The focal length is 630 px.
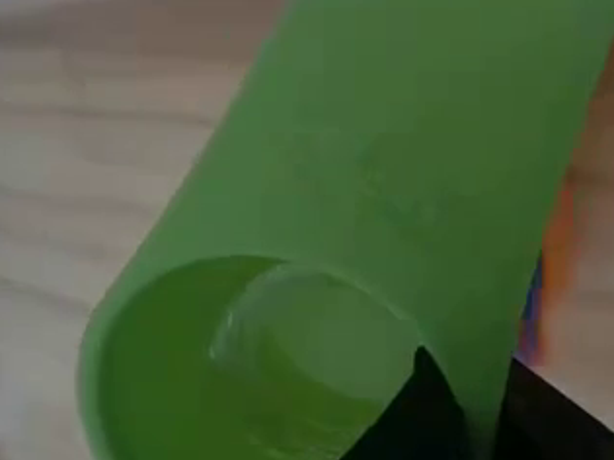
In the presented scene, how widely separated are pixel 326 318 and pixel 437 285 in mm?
42

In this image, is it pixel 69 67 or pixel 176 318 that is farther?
pixel 69 67

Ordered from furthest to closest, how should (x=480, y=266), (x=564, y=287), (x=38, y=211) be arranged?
1. (x=38, y=211)
2. (x=564, y=287)
3. (x=480, y=266)

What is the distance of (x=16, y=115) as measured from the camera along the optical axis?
32.4cm

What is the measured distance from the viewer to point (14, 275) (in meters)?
0.35

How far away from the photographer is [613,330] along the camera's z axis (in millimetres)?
180

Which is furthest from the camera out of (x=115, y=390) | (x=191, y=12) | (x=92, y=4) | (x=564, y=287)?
(x=92, y=4)

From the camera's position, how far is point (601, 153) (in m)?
0.17

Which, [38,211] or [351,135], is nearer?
[351,135]

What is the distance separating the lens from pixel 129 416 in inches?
4.36

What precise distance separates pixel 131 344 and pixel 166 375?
1.1cm

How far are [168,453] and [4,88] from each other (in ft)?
0.85

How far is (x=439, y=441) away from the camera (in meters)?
0.07

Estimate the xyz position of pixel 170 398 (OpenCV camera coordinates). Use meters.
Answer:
(-0.024, 0.030, 0.116)

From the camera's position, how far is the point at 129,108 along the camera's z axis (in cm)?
28.0

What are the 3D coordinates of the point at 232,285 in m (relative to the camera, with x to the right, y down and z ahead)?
(-0.013, 0.010, 0.119)

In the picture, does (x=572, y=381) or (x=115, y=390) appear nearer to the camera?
(x=115, y=390)

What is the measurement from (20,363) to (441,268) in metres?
0.33

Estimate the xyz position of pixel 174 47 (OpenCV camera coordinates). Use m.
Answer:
(-0.049, -0.070, 0.260)

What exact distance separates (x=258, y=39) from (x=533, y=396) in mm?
188

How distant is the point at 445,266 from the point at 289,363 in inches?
2.03

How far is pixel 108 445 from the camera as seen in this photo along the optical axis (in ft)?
0.35

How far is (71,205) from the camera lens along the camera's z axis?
0.31m
